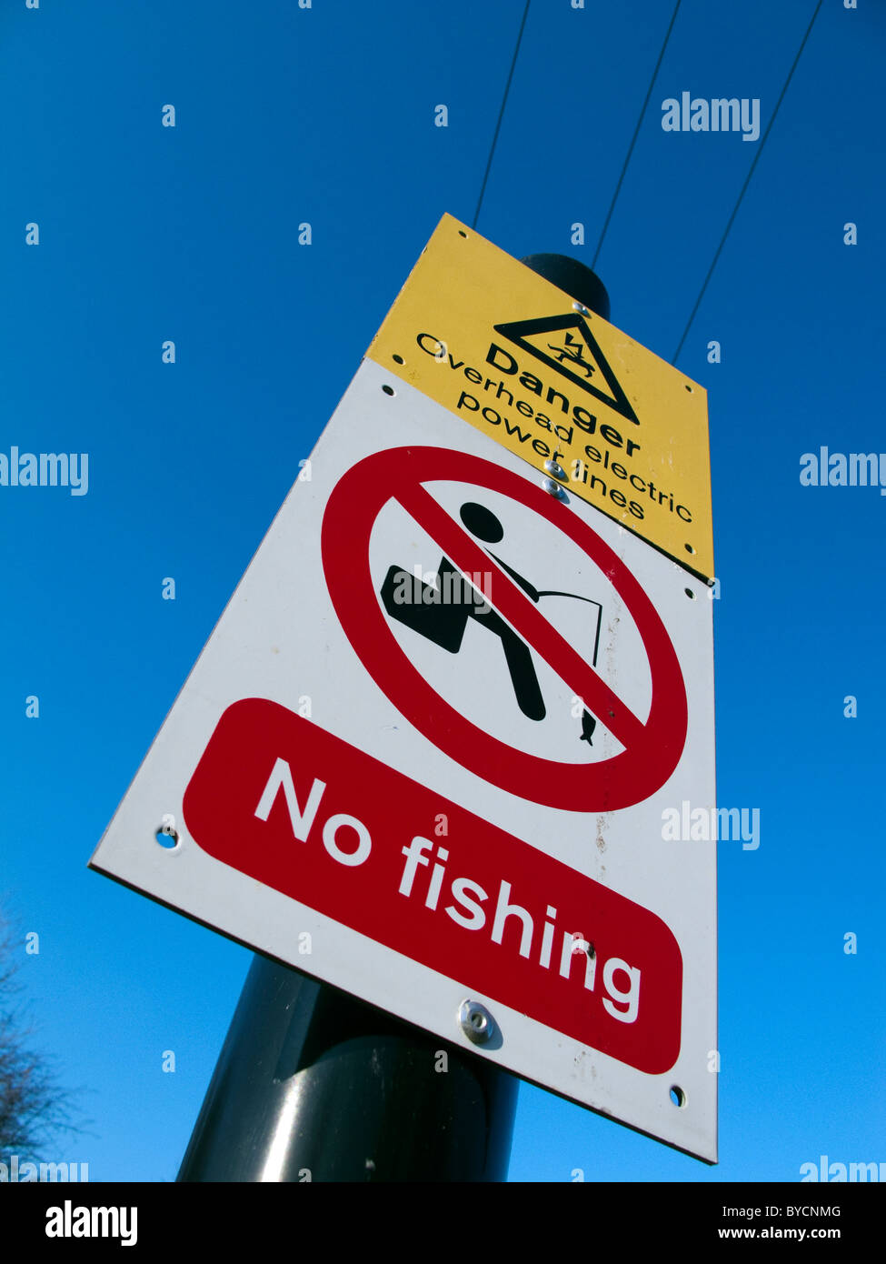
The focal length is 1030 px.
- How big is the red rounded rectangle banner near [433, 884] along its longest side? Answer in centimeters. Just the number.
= 26.4
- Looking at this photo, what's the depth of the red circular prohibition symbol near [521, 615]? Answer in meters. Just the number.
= 0.634
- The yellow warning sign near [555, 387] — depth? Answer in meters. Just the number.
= 0.827
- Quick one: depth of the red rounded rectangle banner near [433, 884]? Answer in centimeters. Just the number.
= 49.7
